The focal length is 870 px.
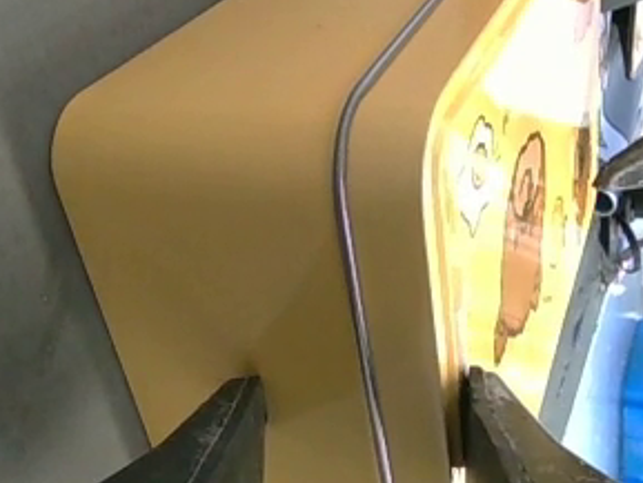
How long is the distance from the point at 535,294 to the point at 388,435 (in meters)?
0.09

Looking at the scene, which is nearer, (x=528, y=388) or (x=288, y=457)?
(x=288, y=457)

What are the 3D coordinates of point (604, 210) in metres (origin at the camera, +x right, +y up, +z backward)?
(0.228, 0.025, -0.694)

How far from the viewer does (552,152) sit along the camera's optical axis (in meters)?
0.21

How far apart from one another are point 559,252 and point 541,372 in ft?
0.11

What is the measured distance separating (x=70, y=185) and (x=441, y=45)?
0.200 ft

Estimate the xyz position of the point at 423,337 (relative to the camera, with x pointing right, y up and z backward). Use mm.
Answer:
(15, -14, -124)

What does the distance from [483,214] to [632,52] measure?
1.846 ft

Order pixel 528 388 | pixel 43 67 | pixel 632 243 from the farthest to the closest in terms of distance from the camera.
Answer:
pixel 632 243
pixel 528 388
pixel 43 67

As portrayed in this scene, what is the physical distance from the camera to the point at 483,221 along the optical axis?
14.8 cm

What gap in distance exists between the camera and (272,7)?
0.16 m

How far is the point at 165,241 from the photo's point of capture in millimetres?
134

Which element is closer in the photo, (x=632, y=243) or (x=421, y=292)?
(x=421, y=292)

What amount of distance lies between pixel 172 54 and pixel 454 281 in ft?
0.20

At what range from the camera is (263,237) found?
0.12 m

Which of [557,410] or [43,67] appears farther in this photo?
[557,410]

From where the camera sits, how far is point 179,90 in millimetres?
134

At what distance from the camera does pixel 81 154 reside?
0.13 meters

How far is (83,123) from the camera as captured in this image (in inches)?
5.28

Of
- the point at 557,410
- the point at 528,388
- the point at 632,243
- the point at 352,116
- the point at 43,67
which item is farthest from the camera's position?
the point at 632,243

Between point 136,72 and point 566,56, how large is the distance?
116mm

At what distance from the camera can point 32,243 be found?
13.9 cm

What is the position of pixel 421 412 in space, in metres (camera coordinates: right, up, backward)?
(0.015, -0.026, -0.132)
